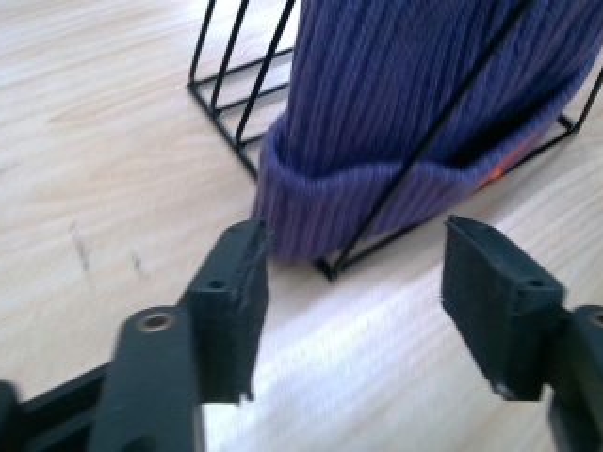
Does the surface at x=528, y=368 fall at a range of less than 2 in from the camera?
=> no
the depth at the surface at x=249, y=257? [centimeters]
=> about 8.7 cm
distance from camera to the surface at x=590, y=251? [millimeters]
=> about 203 mm
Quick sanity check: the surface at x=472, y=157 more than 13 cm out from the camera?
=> yes
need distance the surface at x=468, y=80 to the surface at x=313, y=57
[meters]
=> about 0.050 m
